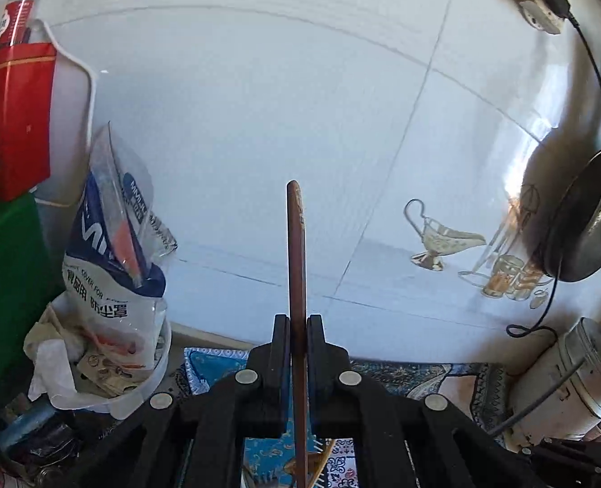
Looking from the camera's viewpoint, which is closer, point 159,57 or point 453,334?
point 159,57

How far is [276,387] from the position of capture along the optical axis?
7.3 cm

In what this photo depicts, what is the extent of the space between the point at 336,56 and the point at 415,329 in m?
0.375

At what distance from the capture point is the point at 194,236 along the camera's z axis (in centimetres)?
30.6

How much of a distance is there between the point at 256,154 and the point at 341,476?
42.8 centimetres

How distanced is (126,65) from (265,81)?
15.5 centimetres

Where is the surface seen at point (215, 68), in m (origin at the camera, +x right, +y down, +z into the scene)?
(-0.078, -0.164, 0.212)

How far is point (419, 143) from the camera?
0.245 meters

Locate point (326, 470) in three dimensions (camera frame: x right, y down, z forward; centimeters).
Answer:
(3.7, 31.5, 28.9)

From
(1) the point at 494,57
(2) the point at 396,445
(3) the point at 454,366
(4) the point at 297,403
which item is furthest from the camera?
(3) the point at 454,366

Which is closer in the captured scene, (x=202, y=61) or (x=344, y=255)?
(x=202, y=61)

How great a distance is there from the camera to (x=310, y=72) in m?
0.216

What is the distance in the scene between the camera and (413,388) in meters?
0.440

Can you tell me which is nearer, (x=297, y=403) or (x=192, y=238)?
(x=297, y=403)

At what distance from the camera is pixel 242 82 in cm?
22.0

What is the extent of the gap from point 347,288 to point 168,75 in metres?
0.319

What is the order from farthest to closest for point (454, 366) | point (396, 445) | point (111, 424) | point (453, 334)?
point (454, 366), point (453, 334), point (111, 424), point (396, 445)

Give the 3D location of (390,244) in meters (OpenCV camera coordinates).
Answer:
(0.104, 0.000, 0.307)

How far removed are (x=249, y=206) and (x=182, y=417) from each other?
242 millimetres

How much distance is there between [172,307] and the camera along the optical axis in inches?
14.48

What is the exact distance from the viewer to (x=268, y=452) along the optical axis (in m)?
0.296

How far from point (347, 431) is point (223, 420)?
3.4cm

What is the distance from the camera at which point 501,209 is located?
27.5 centimetres
